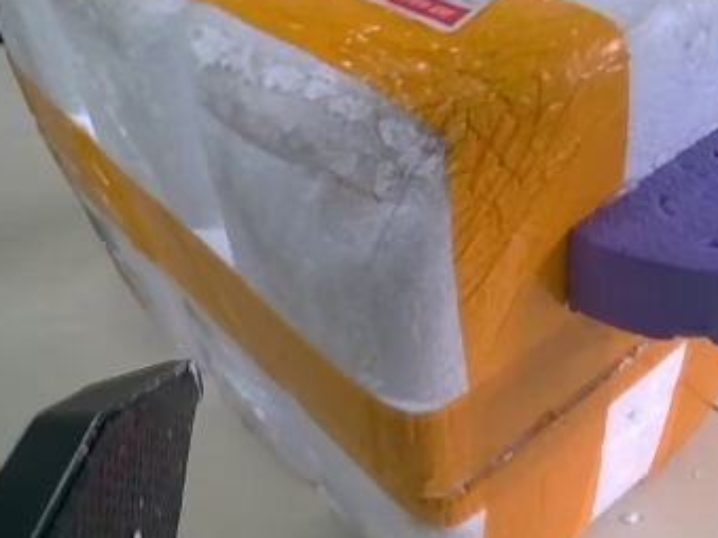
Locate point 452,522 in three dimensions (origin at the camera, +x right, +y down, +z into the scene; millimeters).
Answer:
(24, 65, 210)

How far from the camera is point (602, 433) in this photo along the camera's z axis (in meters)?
0.240

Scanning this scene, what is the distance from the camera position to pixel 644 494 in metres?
0.302

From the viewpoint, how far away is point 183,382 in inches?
3.81

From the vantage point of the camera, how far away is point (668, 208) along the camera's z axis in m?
0.161

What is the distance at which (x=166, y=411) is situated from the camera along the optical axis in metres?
0.090

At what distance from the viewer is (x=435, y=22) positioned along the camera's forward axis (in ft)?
0.465

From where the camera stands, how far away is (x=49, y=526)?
63mm

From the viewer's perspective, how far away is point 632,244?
0.155 m

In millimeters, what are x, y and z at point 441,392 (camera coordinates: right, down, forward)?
(17, 25, 166)

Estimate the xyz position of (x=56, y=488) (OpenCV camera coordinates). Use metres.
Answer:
(-0.024, 0.018, 0.066)

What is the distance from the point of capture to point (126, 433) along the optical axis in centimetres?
7.7
